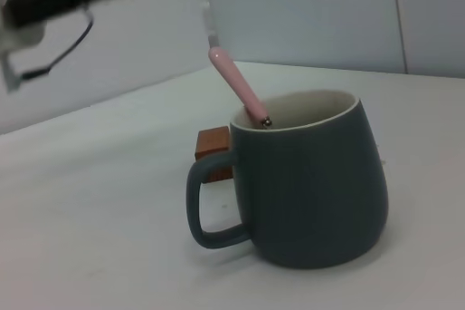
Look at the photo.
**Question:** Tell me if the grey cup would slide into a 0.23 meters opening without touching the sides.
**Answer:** yes

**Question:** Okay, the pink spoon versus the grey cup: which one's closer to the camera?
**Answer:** the grey cup

